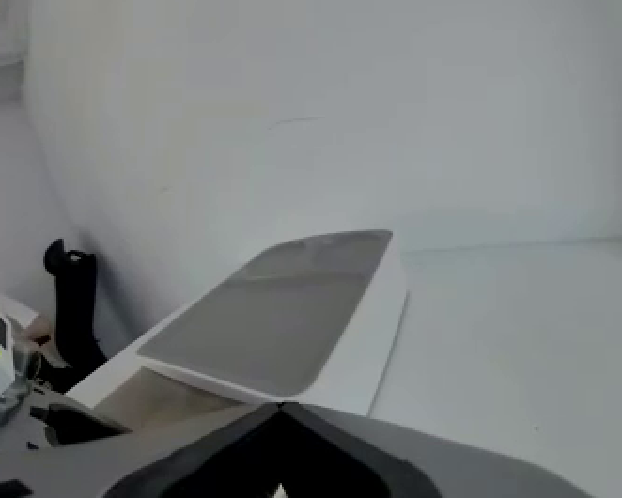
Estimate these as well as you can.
Operator: Please identify which of the point at x=47, y=233 and the point at x=62, y=247 is nearest the camera.
Robot: The point at x=62, y=247
Operator: Need to know if the point at x=299, y=132 is further from the camera than the point at x=181, y=89.
Robot: Nope
Operator: Could you estimate how far the point at x=265, y=111 is from the camera?
Robot: 47.8 centimetres
Operator: At what distance from the camera does the point at x=309, y=111 appear?
Robot: 44.2 centimetres
Operator: Tell me how far into the scene the point at x=455, y=215 sits, measured from the camera.
Robot: 40.2 centimetres
Operator: Please give distance of the point at x=299, y=132 from the point at x=181, y=89.
Robot: 31.3 centimetres
Operator: I'm wondering how far the point at x=62, y=247 is from the point at x=47, y=233.
Robot: 43.1 centimetres
